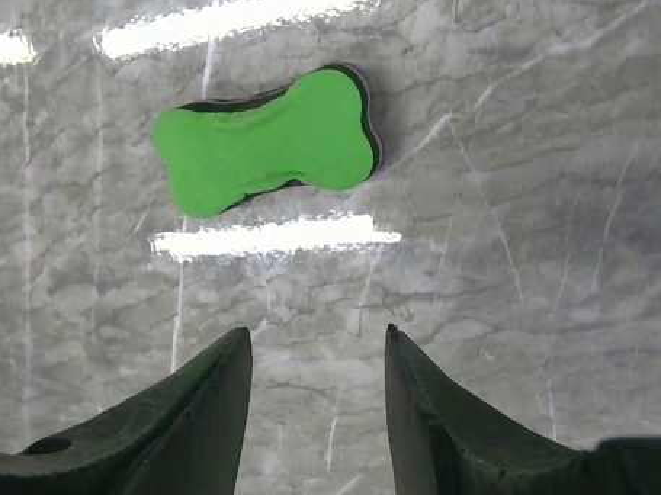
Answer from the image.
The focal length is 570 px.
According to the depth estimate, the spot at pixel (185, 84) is 204 millimetres from the camera.
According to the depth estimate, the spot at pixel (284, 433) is 247 millimetres from the camera.
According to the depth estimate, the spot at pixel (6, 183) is 242 millimetres from the camera.
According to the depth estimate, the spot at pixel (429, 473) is 73 millimetres from the camera.
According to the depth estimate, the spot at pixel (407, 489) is 98 millimetres from the camera.
